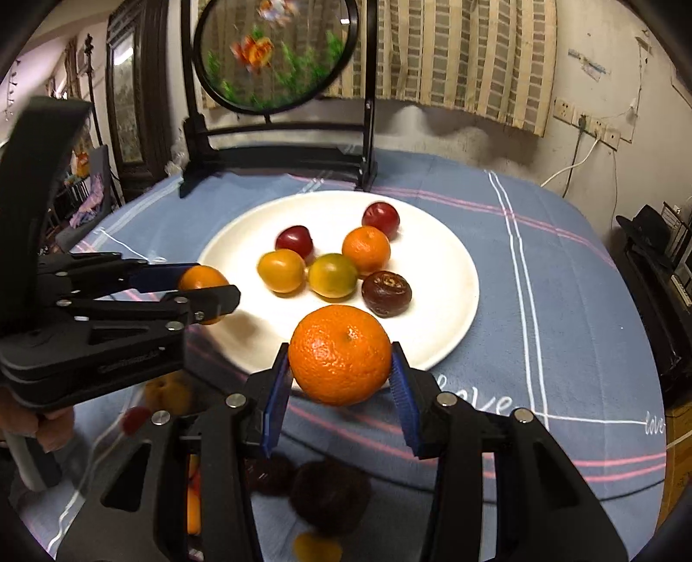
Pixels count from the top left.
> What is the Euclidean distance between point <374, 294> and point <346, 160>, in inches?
I'd say 10.5in.
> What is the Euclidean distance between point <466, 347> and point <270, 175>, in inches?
I'd say 16.6in.
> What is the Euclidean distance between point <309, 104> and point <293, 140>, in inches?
I'd say 7.2in.
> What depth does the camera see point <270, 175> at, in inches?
Approximately 17.5in.
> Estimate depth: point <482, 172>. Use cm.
Looks like 43.4cm.
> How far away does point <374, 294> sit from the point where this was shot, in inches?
Its depth is about 8.2in.
